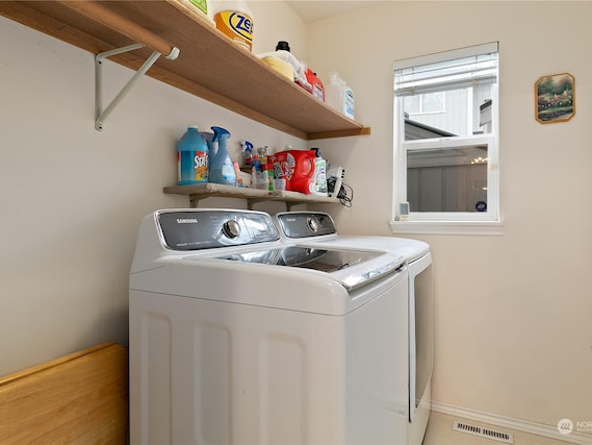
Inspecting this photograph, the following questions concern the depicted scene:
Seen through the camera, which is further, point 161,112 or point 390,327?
point 161,112

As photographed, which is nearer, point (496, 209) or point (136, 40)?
point (136, 40)

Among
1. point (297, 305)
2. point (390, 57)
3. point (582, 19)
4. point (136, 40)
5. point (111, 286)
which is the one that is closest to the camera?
point (297, 305)

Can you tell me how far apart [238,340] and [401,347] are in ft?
1.99

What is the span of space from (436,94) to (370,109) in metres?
0.43

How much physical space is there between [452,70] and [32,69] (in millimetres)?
2167

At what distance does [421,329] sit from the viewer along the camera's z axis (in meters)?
1.64

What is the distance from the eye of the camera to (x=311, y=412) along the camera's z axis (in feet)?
2.62

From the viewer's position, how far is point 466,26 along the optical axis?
2.08 metres

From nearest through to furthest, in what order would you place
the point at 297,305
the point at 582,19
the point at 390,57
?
the point at 297,305, the point at 582,19, the point at 390,57

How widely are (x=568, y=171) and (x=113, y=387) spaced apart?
2.27 meters

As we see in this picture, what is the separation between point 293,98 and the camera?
5.76 feet

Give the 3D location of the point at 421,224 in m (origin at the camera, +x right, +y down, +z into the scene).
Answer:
(0.78, 0.01, 2.17)

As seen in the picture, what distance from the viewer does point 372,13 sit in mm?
2359

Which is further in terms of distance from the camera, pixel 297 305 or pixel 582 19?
pixel 582 19

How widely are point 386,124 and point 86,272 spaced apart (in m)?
1.89

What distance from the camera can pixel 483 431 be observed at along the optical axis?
6.33ft

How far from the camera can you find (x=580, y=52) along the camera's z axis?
181cm

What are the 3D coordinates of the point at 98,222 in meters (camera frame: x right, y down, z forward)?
(-0.65, 0.00, 1.18)

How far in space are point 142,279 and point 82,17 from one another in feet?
2.52

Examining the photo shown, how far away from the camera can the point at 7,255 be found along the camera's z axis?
37.5 inches

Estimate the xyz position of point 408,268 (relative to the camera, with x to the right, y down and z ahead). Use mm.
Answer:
(421, 171, 1313)

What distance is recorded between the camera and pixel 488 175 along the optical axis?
2114mm
